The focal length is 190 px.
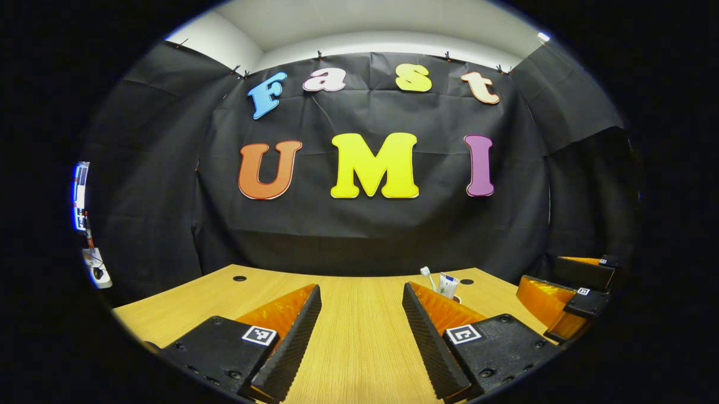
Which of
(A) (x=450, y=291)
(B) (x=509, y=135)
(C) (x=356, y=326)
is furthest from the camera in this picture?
(B) (x=509, y=135)

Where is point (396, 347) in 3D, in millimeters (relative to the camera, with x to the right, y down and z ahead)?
(70, 321, 263)

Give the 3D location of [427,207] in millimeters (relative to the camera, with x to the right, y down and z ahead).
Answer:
(253, 24, 674)

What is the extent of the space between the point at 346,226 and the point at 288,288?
323 mm

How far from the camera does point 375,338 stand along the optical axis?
0.295 m

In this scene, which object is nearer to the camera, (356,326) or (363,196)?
(356,326)

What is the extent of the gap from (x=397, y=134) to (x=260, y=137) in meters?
0.577

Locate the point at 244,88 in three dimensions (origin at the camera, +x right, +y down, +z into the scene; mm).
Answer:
(-612, -695, 698)

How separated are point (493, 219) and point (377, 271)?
53.1 cm

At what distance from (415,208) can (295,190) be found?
458mm

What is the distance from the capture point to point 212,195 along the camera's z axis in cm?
65.4

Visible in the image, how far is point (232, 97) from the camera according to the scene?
68.4 cm

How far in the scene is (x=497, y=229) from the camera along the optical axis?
2.063 ft

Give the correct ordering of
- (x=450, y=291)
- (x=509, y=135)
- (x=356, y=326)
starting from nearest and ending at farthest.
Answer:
(x=450, y=291), (x=356, y=326), (x=509, y=135)

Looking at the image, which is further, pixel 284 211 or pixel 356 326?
pixel 284 211

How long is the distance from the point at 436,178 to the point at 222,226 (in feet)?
2.994

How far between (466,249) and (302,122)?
89.1 cm

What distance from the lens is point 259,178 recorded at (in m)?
0.690

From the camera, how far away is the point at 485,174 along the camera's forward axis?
0.649 m

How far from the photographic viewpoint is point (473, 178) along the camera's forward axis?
2.162 ft

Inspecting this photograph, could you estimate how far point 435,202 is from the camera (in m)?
0.673

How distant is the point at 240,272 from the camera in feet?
1.877

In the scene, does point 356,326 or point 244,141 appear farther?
point 244,141
